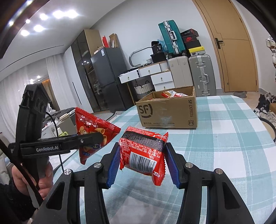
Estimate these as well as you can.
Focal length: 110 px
[request] quick check: the snack packet at (143, 155) or the spot at pixel (96, 90) closer to cam?
[reply] snack packet at (143, 155)
[request] Distance, the snack packet at (143, 155) to the spot at pixel (109, 159) (meters)?
[reply] 0.038
[request] Please estimate how far the spot at pixel (189, 137) lies from the box at (167, 112). (Unit: meters)
[reply] 0.114
[request] What is the distance between the camera and the box at (167, 112) (meters)?
[reply] 0.357
[request] Need depth of the spot at pixel (109, 159) from the camera. (Unit: meters)
[reply] 0.085
